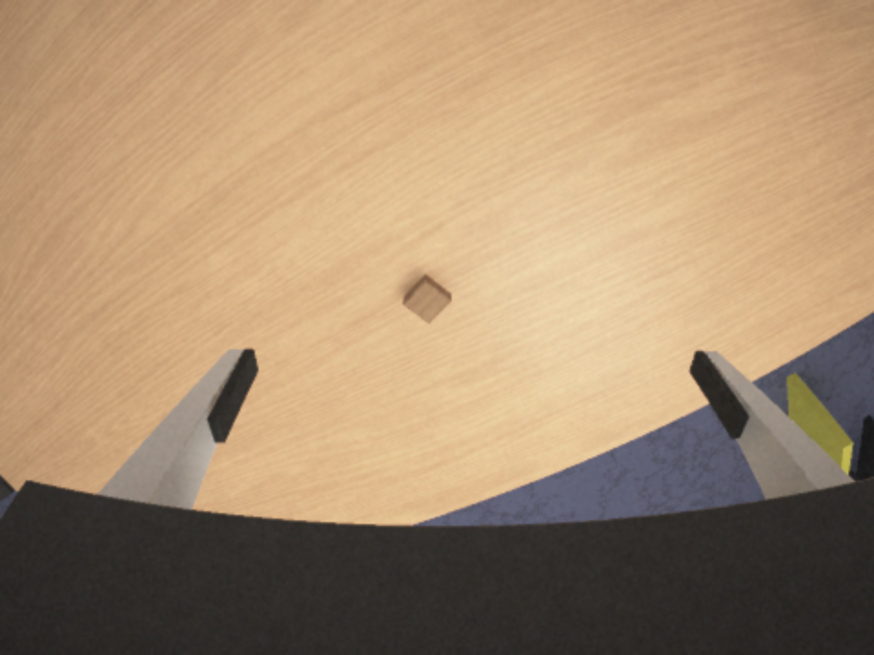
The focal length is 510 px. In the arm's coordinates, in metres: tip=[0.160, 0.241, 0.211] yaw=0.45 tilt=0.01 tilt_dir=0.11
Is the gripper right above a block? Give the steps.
Block: pixel (426, 299)
Spot straight below the gripper: (446, 135)
Gap right in the picture ≈ -0.014 m
Gap up in the picture ≈ -0.129 m
Picture right, in the arm's axes = (cos(yaw), sin(yaw)) = (cos(0.45), sin(0.45)) = (0.900, 0.435)
Picture up, in the arm's axes = (-sin(yaw), cos(yaw)) = (-0.435, 0.900)
Move = gap right * picture right + gap up * picture up = -0.014 * (0.900, 0.435) + (-0.129) * (-0.435, 0.900) = (0.044, -0.122) m
Goal = tip + move = (0.160, 0.241) + (0.044, -0.122) = (0.204, 0.119) m
Distance to move = sqrt(0.044^2 + (-0.122)^2) = 0.130 m
Lined up (within 0.02 m)? 0.130 >= 0.02, so no
